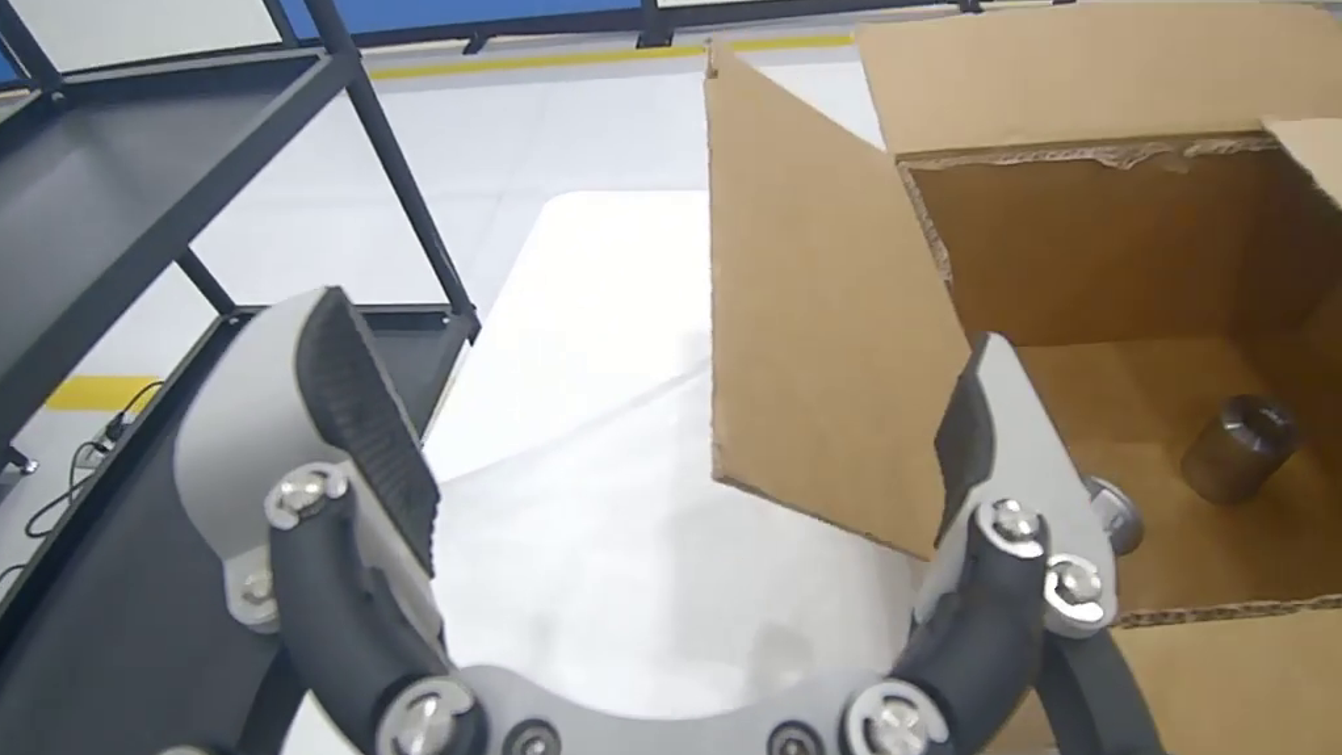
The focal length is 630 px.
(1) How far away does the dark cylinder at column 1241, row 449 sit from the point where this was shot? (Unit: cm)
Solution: 30.3
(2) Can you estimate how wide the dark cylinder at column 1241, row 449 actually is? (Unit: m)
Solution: 0.041
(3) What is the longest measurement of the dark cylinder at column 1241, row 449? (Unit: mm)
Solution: 63
